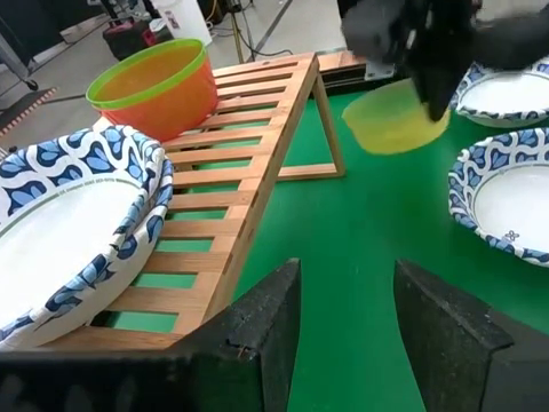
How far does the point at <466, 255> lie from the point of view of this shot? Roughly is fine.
14 in

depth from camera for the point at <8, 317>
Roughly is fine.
9 in

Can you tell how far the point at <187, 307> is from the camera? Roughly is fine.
8 in

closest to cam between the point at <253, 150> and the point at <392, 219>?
the point at <253, 150>

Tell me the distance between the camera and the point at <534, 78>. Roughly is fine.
19 in

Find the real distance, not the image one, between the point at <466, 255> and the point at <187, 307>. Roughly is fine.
11 in

